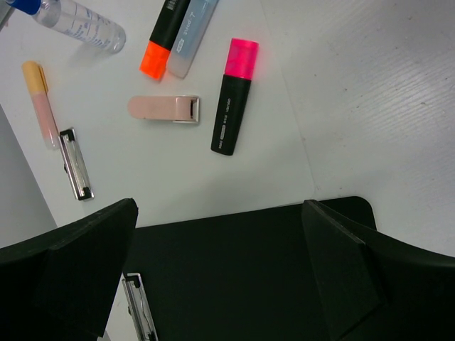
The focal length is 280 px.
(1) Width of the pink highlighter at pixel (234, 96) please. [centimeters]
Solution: About 2.6 centimeters.
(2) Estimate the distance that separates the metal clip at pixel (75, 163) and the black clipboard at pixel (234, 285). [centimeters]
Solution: About 26.1 centimeters.
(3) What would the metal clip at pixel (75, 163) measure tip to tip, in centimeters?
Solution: About 9.4 centimeters.
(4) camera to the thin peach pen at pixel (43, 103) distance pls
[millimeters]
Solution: About 367 millimeters.
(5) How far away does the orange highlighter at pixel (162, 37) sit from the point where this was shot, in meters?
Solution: About 0.271 meters.
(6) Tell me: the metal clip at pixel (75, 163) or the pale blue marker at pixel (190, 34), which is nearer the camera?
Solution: The pale blue marker.
